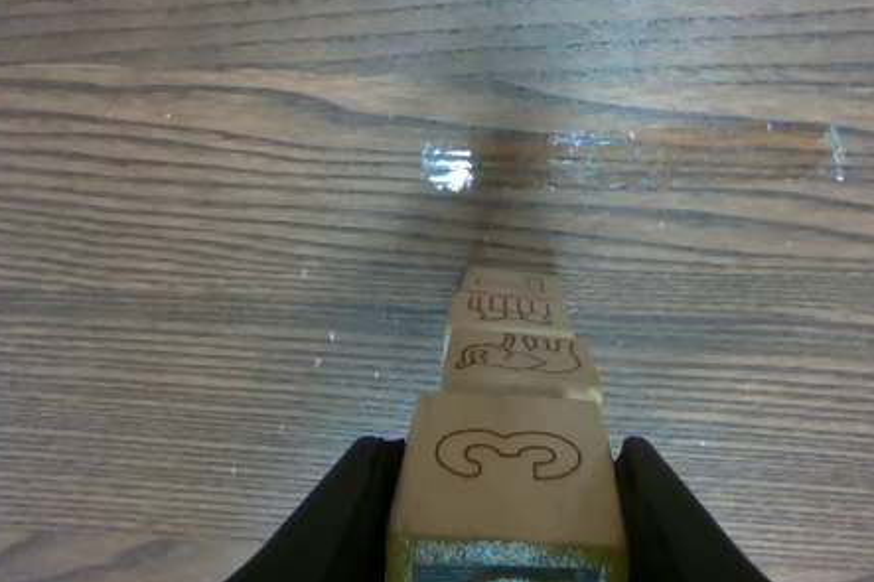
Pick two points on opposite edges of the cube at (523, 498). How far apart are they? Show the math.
True size ≈ 2.8 cm
Endpoints: (395, 498), (616, 498)
Apparent size = 616 - 395 = 221 px
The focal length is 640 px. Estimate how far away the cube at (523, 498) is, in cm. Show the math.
Depth = focal length * true size / apparent size = 640 * 2.8 / 221 = 8.1 cm
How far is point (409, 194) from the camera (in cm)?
20.4
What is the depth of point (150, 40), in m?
0.20
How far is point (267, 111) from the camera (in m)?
0.20
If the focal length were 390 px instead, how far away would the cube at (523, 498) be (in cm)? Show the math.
Depth = focal length * true size / apparent size = 390 * 2.8 / 221 = 4.9 cm
